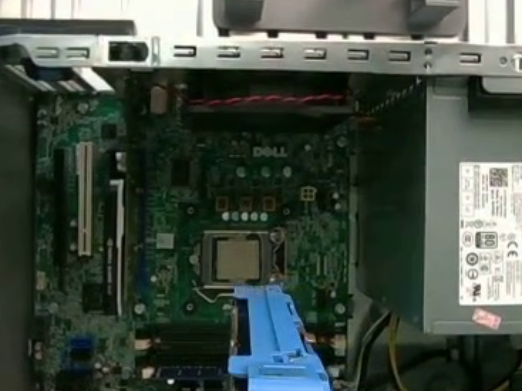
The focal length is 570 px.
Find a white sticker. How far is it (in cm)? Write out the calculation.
Location: (495, 191)
Opposite edges: (496, 164), (496, 304)
Size in the image = 304 - 164 = 140 px
True size ≈ 7.7 cm
Distance from the camera = focal length · true size / size in the image = 570 · 7.7 / 140 = 31.4 cm
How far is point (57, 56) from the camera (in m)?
0.28
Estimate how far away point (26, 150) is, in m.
0.42
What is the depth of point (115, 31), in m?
0.30
